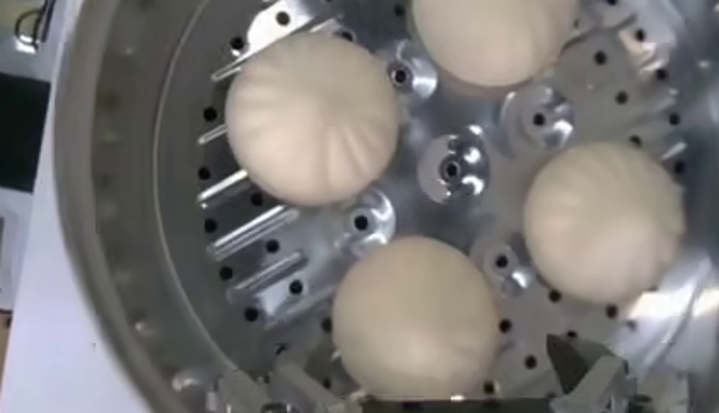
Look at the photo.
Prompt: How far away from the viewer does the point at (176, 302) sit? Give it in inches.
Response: 10.3 inches.

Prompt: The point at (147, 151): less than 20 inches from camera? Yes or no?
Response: Yes.

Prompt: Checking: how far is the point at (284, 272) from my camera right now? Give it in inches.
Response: 10.8 inches.

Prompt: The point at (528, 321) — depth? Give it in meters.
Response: 0.270 meters.

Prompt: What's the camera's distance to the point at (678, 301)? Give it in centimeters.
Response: 25.3 centimeters.

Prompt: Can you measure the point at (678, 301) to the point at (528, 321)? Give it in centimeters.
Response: 7.3 centimeters.

